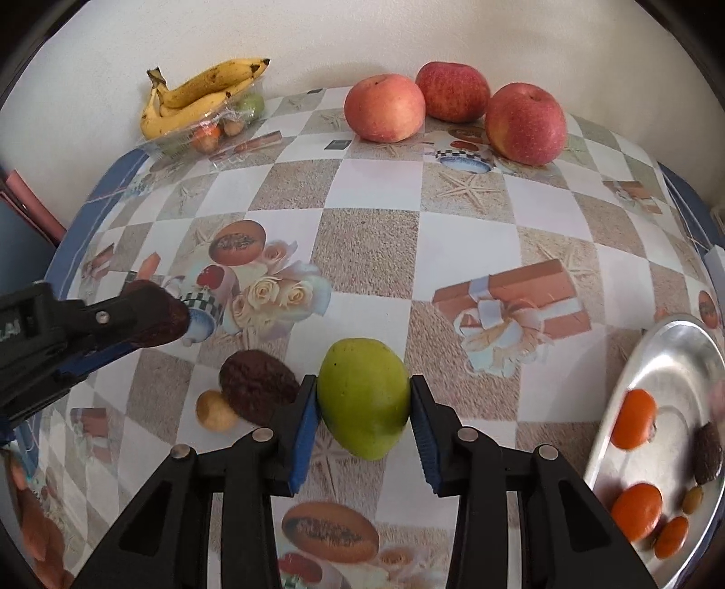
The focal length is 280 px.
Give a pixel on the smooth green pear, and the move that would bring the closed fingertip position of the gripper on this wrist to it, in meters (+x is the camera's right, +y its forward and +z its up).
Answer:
(362, 397), offset (-0.001, -0.027, 0.004)

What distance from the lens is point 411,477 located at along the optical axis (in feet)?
0.395

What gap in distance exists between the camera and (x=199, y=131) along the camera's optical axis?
239 millimetres

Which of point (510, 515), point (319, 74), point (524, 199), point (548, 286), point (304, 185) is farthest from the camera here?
point (319, 74)

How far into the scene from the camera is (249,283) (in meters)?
0.177

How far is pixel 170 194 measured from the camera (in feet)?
0.795

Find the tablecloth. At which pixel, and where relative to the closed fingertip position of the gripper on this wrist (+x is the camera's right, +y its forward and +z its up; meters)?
(371,239), offset (0.005, 0.043, 0.082)

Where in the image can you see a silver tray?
(671,349)

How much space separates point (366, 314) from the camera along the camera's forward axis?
0.514ft

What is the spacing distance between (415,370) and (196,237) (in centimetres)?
20.5

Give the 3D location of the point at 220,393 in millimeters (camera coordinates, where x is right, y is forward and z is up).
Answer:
(-76, 132, -44)

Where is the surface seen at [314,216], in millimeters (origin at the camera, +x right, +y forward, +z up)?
(-33, 187, 67)

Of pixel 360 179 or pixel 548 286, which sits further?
pixel 360 179

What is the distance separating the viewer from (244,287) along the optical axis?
17.7cm

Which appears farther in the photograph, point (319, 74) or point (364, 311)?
point (319, 74)

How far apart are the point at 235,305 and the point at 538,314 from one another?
0.191 m

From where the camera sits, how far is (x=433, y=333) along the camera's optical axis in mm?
147

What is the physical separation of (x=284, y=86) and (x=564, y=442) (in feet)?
1.630

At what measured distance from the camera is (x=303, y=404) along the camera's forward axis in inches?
3.79

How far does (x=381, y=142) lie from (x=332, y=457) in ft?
0.820
